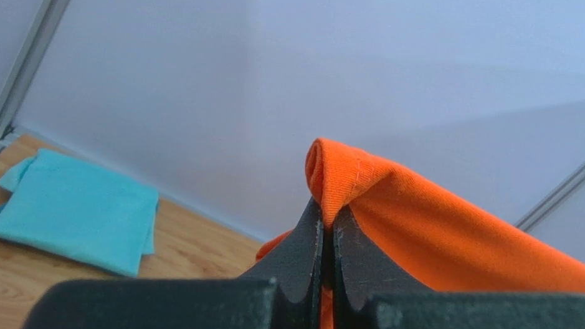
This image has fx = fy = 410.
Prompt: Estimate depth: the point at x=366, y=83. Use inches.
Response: 32.7 inches

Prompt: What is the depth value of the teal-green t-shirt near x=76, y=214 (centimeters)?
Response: 71.4 centimeters

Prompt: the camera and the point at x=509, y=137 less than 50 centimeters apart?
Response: nope

